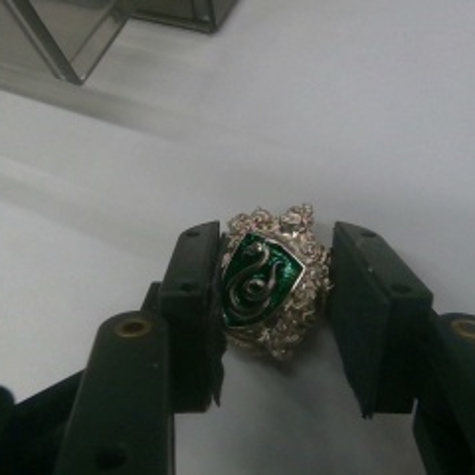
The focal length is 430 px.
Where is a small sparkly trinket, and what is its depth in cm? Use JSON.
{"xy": [276, 260], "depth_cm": 10.7}
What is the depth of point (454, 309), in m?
0.109
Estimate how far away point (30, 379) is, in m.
0.114
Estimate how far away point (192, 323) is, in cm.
7.3
